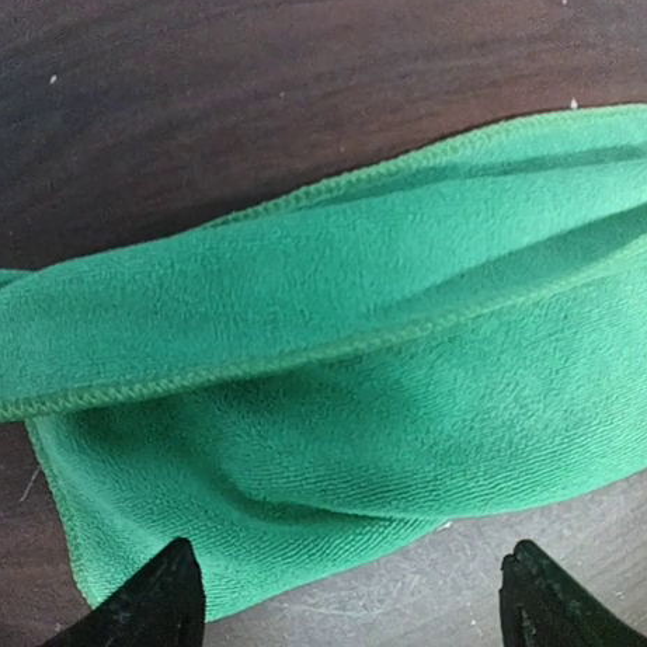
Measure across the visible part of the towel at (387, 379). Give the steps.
Physical size ≈ 11.3 cm
Edge pixels: (330, 179), (431, 531)
Size in pixels = √((431 − 330)² + (531 − 179)²) = 366 px
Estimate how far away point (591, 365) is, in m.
0.141
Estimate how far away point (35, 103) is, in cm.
14.1
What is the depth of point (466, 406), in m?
0.137
